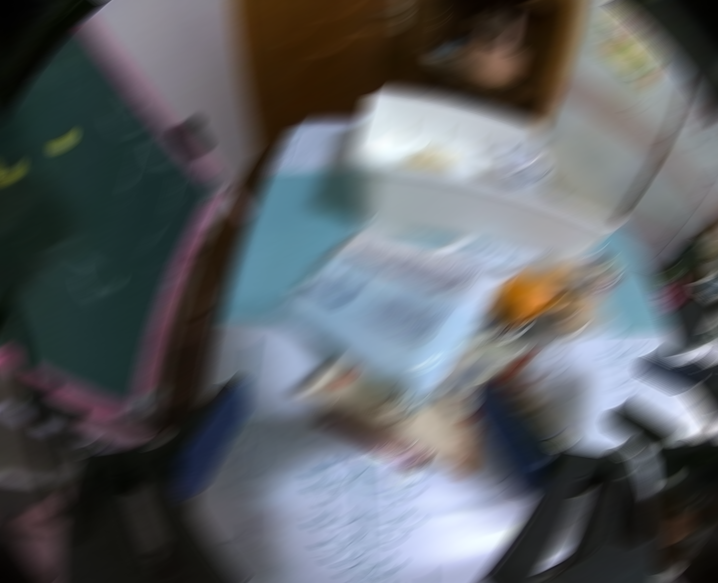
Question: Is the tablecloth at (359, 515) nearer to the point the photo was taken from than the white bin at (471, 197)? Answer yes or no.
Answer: yes

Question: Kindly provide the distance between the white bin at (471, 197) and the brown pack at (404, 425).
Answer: 0.197 metres

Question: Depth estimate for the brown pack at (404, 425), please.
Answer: 0.165 metres

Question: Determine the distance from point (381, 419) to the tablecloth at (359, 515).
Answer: 0.077 metres

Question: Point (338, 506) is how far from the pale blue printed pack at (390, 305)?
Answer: 0.150 metres

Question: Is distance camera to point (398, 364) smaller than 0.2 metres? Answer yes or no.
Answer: yes

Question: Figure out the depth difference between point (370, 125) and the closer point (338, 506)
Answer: 0.139 metres

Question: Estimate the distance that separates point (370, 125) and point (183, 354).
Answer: 0.926 metres

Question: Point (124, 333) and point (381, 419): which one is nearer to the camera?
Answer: point (381, 419)

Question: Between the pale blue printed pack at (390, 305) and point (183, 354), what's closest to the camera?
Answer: the pale blue printed pack at (390, 305)

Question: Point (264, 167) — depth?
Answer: 1.444 metres

